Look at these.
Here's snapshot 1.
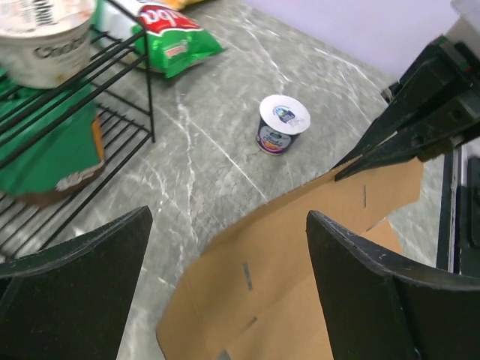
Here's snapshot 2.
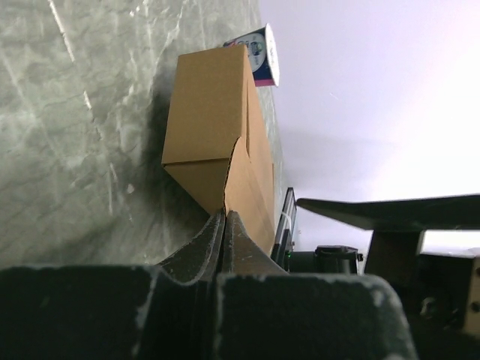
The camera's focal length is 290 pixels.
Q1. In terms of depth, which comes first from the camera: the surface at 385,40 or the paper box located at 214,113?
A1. The paper box located at 214,113.

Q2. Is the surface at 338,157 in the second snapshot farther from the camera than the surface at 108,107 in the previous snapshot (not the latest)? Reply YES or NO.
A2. YES.

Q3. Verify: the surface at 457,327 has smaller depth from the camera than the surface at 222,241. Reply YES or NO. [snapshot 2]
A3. NO.

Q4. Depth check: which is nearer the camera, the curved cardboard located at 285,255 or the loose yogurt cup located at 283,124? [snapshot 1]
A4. The curved cardboard.

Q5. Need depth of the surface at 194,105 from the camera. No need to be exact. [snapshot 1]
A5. 0.46 m.

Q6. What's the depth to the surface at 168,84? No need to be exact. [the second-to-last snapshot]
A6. 0.48 m.

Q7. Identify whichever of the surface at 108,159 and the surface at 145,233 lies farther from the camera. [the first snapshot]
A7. The surface at 108,159.

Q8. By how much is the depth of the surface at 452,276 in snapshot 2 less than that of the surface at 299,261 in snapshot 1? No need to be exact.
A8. 0.10 m.

